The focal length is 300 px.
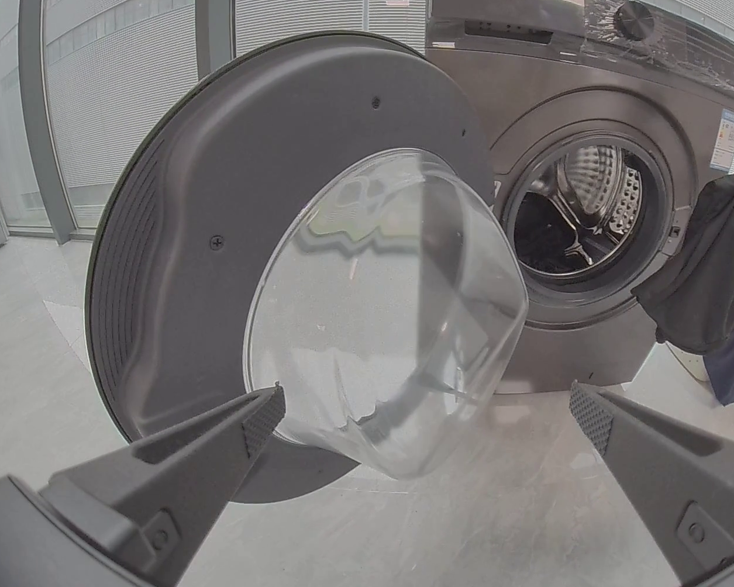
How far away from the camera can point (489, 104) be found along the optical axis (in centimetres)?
33.7

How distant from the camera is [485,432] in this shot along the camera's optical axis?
63.9 cm

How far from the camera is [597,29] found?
0.227m

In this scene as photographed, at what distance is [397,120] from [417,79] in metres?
0.037

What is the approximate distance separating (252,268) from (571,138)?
44.3cm

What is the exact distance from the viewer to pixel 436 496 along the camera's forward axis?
21.46 inches

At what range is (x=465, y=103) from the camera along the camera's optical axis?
0.244 m

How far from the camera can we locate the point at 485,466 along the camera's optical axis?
578mm

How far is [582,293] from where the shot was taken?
0.494m

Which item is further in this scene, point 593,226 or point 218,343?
point 593,226

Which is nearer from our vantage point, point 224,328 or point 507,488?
point 224,328

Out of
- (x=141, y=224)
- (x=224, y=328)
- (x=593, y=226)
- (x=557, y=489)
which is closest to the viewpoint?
(x=141, y=224)

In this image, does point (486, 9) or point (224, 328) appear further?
point (486, 9)

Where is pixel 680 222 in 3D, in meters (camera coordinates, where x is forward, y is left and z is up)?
(0.365, -0.570, 0.106)

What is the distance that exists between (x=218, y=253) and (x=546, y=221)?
2.626ft

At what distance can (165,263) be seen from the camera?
0.133 m

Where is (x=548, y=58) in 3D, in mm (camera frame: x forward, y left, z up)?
(276, -233, 305)

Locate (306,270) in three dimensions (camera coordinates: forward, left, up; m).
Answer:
(0.186, 0.037, 0.014)

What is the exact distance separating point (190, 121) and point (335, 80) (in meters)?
0.081

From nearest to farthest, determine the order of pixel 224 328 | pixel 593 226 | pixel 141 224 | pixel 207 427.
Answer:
pixel 207 427 → pixel 141 224 → pixel 224 328 → pixel 593 226

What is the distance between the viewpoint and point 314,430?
21.4 cm

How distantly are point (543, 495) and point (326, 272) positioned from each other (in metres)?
0.642
